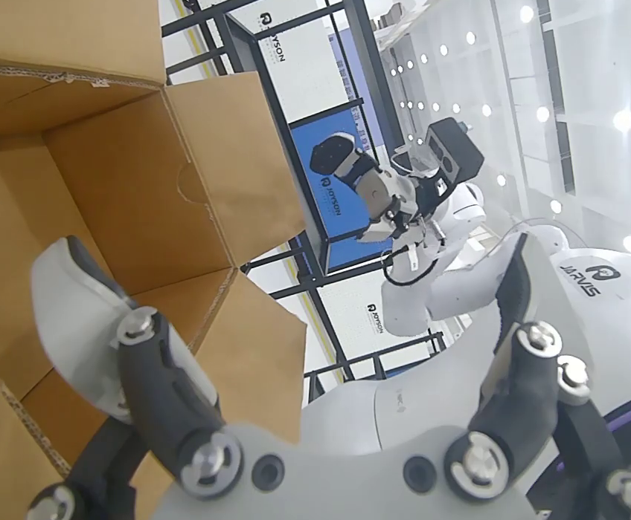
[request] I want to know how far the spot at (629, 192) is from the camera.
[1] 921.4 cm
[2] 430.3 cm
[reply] [2]
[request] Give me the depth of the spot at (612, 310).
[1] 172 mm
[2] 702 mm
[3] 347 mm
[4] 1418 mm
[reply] [3]
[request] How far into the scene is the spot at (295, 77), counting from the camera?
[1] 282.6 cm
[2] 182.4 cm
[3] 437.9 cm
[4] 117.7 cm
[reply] [1]
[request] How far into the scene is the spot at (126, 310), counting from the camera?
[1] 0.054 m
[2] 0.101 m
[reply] [2]
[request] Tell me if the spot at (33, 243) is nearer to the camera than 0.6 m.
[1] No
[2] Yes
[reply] [2]
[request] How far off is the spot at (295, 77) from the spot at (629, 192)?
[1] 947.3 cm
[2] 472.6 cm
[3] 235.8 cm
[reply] [2]
